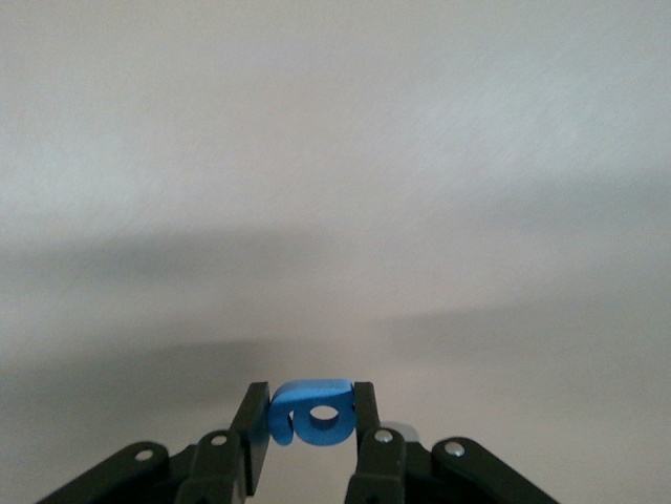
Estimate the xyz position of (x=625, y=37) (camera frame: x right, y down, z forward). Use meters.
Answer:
(0.163, -0.123, 0.228)

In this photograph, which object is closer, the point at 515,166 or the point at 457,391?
the point at 515,166

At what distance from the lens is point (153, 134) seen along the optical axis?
23.7 cm

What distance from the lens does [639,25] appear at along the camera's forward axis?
22.7 centimetres

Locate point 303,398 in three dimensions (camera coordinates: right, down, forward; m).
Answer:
(-0.013, 0.053, 0.148)

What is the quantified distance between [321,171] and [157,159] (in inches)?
3.83

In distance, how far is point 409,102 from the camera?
234 millimetres

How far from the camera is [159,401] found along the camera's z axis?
26.2cm

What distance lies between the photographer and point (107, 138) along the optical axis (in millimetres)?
238

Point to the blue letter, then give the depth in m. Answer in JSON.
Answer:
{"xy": [311, 416], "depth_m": 0.154}

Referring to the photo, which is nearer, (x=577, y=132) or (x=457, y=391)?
(x=577, y=132)

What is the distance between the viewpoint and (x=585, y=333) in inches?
10.02

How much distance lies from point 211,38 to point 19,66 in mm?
112

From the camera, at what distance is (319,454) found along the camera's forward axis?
26.7 cm

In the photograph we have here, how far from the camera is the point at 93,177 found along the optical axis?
24.1cm

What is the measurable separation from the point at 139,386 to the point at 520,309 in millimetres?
248

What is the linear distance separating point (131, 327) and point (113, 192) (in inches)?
3.31
